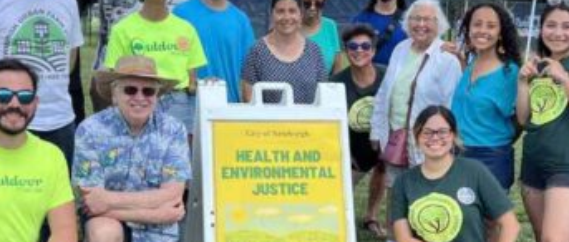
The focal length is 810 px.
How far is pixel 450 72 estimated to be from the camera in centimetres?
454

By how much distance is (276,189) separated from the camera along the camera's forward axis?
4073mm

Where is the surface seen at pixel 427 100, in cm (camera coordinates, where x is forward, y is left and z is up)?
(459, -81, 12)

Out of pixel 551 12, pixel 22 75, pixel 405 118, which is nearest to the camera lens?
pixel 22 75

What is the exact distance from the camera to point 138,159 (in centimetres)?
395

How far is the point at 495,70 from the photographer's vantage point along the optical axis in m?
4.09

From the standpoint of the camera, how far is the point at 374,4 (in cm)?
575

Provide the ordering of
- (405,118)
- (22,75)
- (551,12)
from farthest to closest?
(405,118) > (551,12) > (22,75)

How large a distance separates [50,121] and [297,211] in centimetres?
136

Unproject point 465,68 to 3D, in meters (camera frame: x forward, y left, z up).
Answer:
(4.52, -1.01, 0.29)

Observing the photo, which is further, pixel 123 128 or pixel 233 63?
pixel 233 63

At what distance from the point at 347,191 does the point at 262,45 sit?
1.12m

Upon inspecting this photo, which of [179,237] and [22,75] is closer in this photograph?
[22,75]

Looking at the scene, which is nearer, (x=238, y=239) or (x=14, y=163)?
(x=14, y=163)

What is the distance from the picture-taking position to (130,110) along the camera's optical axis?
3880 mm

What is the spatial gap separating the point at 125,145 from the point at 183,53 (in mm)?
803

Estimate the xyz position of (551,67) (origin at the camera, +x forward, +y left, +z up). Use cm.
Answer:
(374, -123, 25)

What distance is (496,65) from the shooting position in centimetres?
410

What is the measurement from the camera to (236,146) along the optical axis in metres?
4.10

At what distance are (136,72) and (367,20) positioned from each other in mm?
2376

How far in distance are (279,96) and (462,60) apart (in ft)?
3.56

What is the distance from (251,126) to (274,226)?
1.71 feet

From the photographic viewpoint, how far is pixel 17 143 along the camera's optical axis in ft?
10.9
